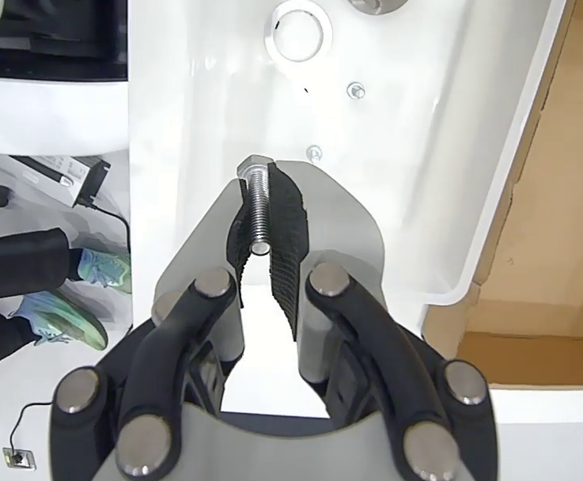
1. Is distance camera to point [581, 29] smaller than 14 centimeters? Format: JSON
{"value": false}
2. Please tell me the depth of point [376, 21] as seen from the camera. Answer in cm. Format: JSON
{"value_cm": 26.4}
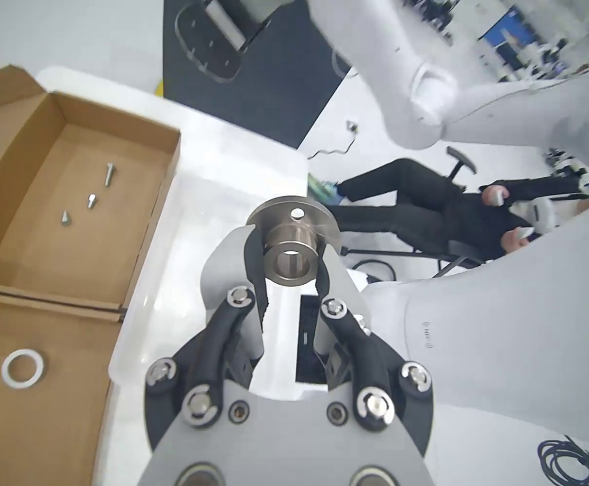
3. Is distance camera to the metal flanged bushing at [290, 244] smaller than 29 centimeters? Format: JSON
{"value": true}
4. Please tell me the depth of point [84, 183] as seen from the camera. Answer in cm. Format: JSON
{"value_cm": 37.2}
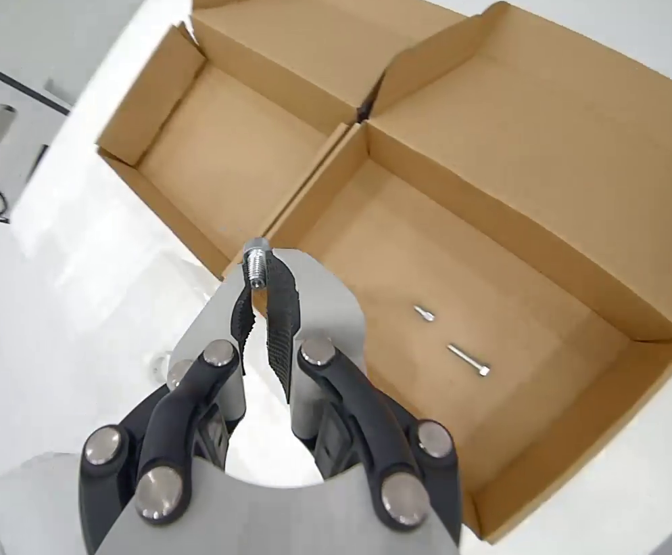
5. Is distance camera to the short threaded bolt at [257, 261] smaller than 7 centimeters? Format: JSON
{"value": false}
6. Please tell me the depth of the longer bolt at [468, 358] as seen from the camera. Answer in cm. Format: JSON
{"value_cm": 33.0}
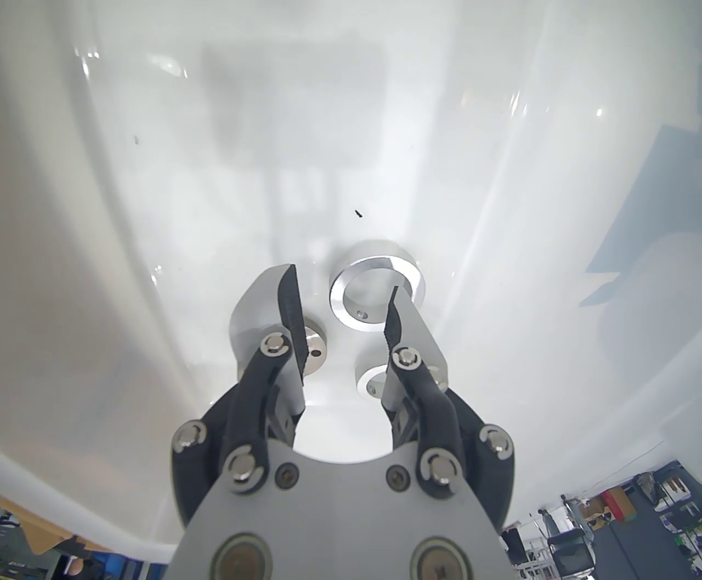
7. Is distance camera to point [327, 290] smaller than 7 centimeters? Format: JSON
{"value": false}
8. Please tell me the depth of the flanged disc at [315, 346] as seen from the camera. Answer in cm. Format: JSON
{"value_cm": 16.6}
